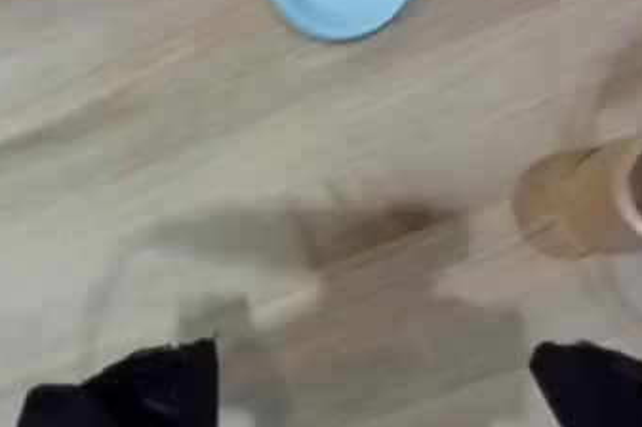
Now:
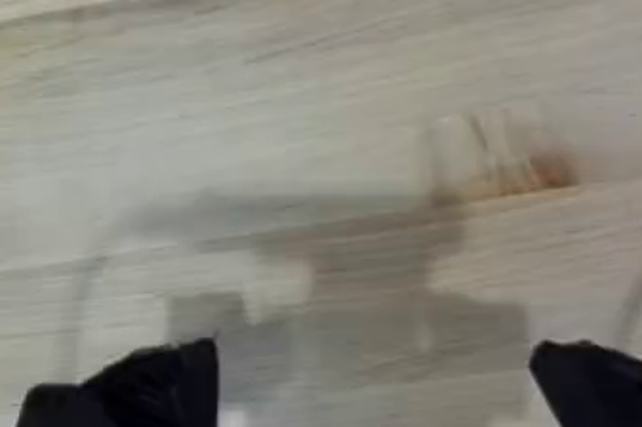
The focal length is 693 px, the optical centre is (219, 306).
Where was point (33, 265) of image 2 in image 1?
out of view
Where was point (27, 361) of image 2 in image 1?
out of view
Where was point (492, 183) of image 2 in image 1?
[360, 238]
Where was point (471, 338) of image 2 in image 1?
[374, 383]
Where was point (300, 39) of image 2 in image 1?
[157, 145]
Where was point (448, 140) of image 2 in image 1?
[311, 207]
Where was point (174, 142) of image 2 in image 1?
[65, 261]
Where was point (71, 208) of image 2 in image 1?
out of view
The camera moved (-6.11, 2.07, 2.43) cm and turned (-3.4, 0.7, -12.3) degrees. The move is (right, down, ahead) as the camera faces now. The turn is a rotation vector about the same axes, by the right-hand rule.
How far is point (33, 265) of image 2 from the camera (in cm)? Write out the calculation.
Same point in image 1: out of view, so can't triangulate
Depth ≈ 39.3 cm
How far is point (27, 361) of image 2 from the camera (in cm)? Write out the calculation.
Same point in image 1: out of view, so can't triangulate
Depth ≈ 39.7 cm
